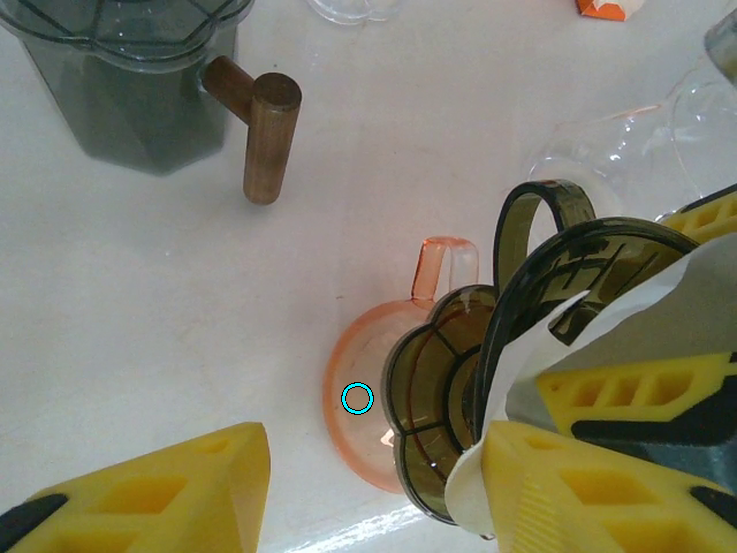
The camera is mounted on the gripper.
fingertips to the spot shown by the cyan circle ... 16.1 cm
